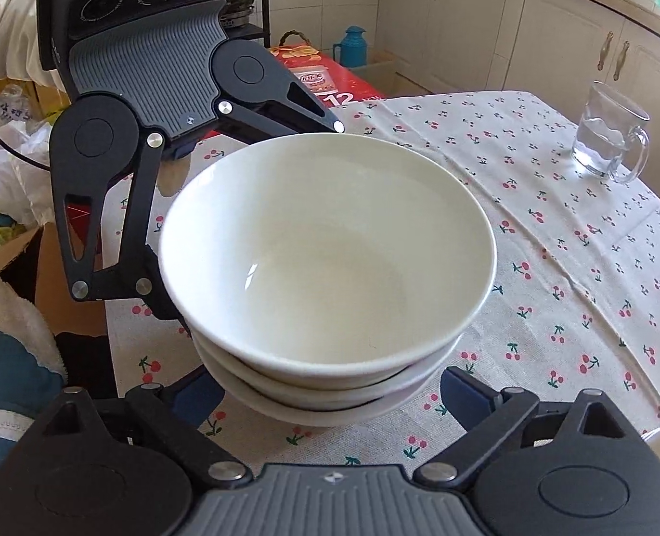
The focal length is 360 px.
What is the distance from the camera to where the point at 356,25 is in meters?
1.524

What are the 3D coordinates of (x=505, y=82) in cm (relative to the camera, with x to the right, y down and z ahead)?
(65.0, -70.6, 109.7)

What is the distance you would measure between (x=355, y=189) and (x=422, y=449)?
124 mm

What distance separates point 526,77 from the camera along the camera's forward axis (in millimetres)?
1001

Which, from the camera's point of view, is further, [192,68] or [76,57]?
[192,68]

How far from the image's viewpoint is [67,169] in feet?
0.367

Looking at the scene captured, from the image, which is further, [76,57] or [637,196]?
[637,196]

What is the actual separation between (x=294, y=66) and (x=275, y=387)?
0.558m

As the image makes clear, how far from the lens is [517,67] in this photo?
101.2 cm

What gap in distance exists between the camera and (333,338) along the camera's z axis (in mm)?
127

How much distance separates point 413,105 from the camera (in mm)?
377

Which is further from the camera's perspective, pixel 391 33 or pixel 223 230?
pixel 391 33

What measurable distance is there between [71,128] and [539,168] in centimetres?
38.2

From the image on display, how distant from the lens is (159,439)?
64 mm

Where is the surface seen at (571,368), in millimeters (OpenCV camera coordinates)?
(149, 60, 178)

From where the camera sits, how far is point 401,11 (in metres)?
1.367

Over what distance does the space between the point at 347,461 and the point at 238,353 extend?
0.341ft

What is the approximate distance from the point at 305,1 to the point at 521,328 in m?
1.733

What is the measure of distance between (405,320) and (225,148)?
253mm

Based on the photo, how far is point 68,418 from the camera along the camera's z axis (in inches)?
2.56

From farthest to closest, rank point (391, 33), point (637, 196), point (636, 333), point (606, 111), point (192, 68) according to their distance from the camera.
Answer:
point (391, 33) → point (637, 196) → point (606, 111) → point (636, 333) → point (192, 68)

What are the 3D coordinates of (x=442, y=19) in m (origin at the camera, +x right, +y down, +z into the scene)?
(0.467, -1.062, 1.197)

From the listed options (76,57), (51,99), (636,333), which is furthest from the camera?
(51,99)
